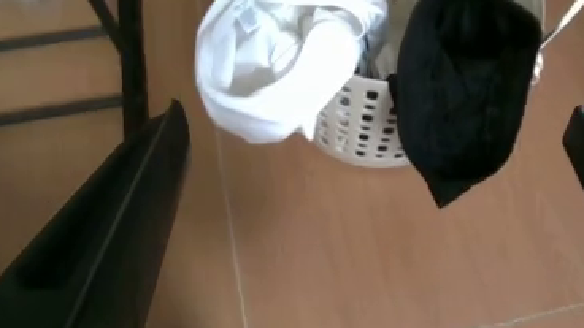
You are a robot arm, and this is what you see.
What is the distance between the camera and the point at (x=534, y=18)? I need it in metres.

0.543 metres

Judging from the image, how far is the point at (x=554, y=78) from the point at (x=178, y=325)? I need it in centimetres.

82.4 centimetres

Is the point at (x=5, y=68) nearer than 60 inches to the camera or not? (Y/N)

Y

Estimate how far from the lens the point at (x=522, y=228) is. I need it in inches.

33.9 inches

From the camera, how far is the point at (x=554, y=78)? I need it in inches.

38.4 inches

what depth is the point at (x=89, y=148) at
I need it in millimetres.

952 millimetres

